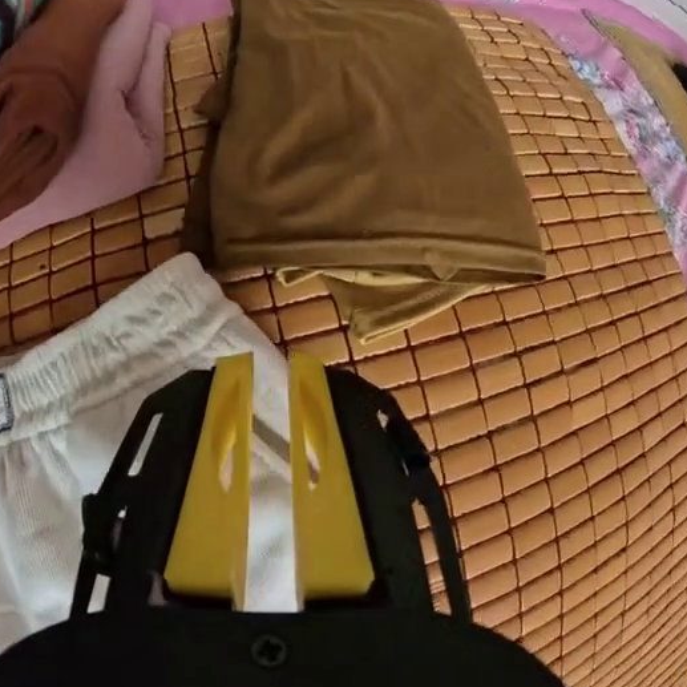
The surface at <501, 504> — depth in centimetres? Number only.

26.8

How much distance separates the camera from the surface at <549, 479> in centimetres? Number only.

28.0

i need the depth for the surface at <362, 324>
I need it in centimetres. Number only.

26.5

